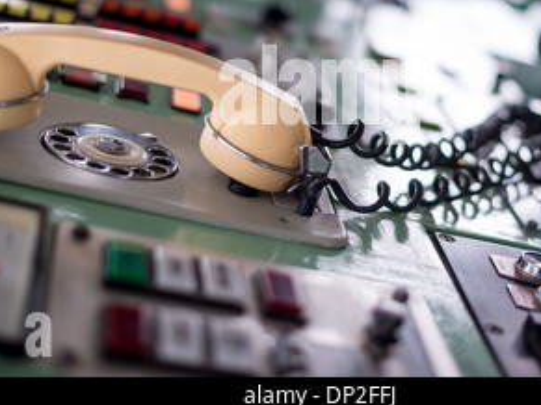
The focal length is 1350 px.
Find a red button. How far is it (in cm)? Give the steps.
Pixel: (127, 331)
Endpoints: (118, 305), (134, 357)
Span in the image = √((134 − 118)² + (357 − 305)²) = 54 px
Actual span ≈ 2.4 cm
Distance from the camera = focal length × actual span / span in the image = 1350 × 2.4 / 54 = 60.0 cm
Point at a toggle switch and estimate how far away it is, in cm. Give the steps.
Pixel: (387, 320)
Endpoints: (374, 344), (402, 288)
Span in the image = √((402 − 374)² + (344 − 288)²) = 63 px
Actual span ≈ 3.0 cm
Distance from the camera = focal length × actual span / span in the image = 1350 × 3.0 / 63 = 64.3 cm
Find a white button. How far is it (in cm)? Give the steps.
Pixel: (181, 337)
Endpoints: (171, 309), (188, 366)
Span in the image = √((188 − 171)² + (366 − 309)²) = 59 px
Actual span ≈ 2.6 cm
Distance from the camera = focal length × actual span / span in the image = 1350 × 2.6 / 59 = 59.5 cm
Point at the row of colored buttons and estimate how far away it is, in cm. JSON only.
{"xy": [82, 2], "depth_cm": 101.5}
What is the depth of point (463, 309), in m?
0.714
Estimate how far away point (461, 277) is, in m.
0.745
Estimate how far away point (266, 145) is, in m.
0.738
